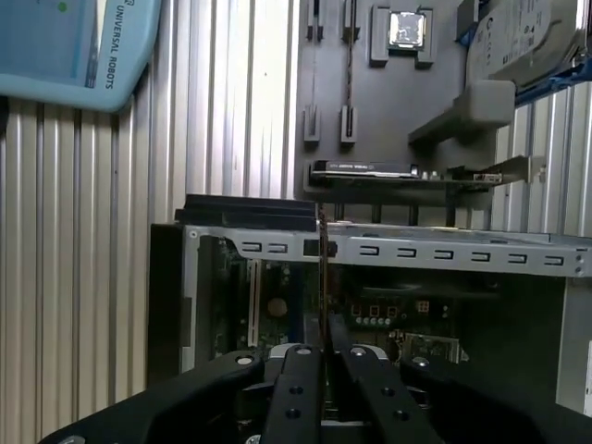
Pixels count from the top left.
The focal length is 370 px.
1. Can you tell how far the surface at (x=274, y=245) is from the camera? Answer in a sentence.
The distance from the camera to the surface at (x=274, y=245) is 21 cm.
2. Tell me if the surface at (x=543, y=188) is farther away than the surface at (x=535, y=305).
Yes
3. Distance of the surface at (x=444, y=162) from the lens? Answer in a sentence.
From where the picture was taken, the surface at (x=444, y=162) is about 37 cm away.
